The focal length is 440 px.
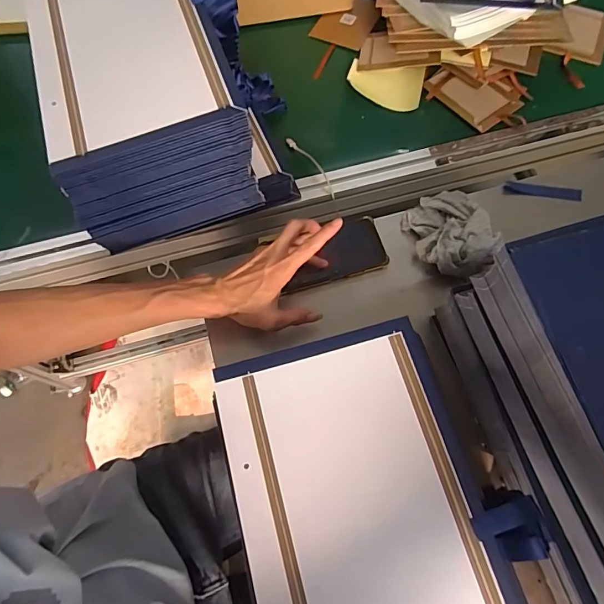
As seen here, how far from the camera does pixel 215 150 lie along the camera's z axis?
0.474m

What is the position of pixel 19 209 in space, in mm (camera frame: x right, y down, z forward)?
(-459, -150, 692)

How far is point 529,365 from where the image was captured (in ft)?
1.391

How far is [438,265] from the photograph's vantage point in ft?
1.874

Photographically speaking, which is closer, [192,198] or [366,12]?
[192,198]

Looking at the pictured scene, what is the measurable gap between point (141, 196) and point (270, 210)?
0.718 feet

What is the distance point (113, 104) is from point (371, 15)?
0.509 m

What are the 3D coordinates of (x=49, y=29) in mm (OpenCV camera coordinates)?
(-480, -519, 793)

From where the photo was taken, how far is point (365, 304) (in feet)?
1.939

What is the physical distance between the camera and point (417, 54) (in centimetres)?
72.7

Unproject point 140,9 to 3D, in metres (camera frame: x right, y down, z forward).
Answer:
(-0.253, -0.458, 0.654)

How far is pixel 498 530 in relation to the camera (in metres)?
0.392

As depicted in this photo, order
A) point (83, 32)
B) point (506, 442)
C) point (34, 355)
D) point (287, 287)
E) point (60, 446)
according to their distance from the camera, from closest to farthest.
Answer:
point (34, 355) → point (506, 442) → point (287, 287) → point (83, 32) → point (60, 446)

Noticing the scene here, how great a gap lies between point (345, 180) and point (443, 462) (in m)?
0.428

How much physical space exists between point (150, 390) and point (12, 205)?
2.289 feet

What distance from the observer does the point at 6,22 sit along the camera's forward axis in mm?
763

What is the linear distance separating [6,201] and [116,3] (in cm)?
36.0

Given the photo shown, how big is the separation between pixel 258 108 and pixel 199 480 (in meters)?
0.569

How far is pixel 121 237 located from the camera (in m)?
0.530

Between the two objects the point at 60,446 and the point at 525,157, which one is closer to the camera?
the point at 525,157

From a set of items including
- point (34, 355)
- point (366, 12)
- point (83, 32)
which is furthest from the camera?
point (366, 12)

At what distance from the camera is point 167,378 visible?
126.8cm

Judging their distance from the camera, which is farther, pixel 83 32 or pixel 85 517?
pixel 83 32
